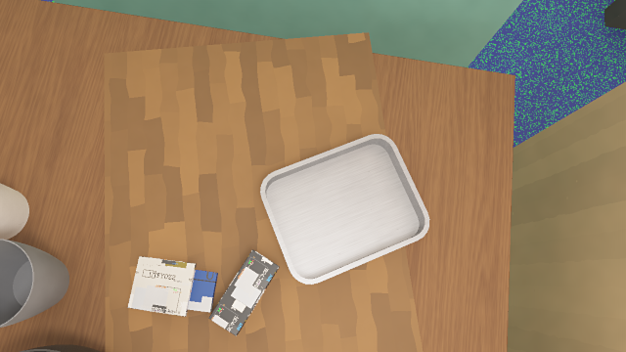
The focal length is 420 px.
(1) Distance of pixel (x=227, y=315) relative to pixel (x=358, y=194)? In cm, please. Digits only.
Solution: 23.1
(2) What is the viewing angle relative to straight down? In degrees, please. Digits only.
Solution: 14
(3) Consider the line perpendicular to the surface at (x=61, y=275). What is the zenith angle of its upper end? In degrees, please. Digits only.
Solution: 79
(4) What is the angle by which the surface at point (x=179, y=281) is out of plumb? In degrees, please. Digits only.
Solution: 78
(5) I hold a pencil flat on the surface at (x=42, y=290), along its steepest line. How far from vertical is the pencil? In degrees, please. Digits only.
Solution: 4
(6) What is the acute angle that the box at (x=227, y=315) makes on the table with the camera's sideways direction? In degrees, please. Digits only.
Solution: 59
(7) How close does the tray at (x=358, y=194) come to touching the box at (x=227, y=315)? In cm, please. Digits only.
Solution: 1.0
